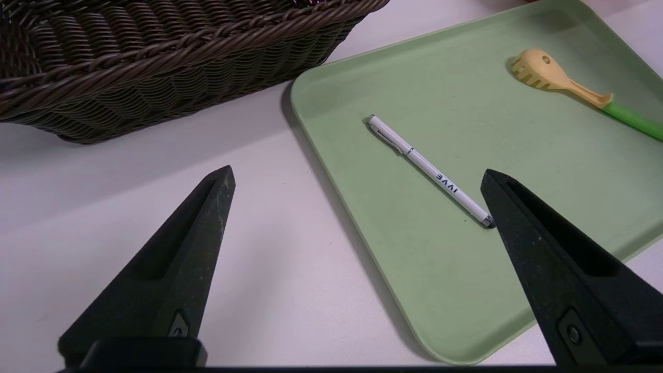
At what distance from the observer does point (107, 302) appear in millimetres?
68

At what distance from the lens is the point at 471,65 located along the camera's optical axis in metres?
0.35

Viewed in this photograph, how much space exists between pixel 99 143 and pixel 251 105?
12.6 cm

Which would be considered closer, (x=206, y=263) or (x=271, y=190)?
(x=206, y=263)

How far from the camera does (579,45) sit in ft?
1.25

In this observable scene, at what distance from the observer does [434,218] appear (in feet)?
0.89

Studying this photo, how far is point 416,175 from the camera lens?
11.29 inches

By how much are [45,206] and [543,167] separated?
0.41 metres

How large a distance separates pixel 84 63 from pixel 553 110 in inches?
15.45

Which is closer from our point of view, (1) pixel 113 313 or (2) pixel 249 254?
(1) pixel 113 313

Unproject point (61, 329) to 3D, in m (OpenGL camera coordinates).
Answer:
(-0.174, -0.091, -0.213)

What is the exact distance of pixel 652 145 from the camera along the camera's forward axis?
1.088 ft

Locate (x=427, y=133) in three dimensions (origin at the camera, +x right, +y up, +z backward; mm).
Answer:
(89, 51, -306)

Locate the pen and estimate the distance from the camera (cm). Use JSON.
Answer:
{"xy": [429, 170], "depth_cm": 28.2}

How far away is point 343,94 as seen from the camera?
31.3cm

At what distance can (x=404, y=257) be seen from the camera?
10.10 inches

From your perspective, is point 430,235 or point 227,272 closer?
point 227,272

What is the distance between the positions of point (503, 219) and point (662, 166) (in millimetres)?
343
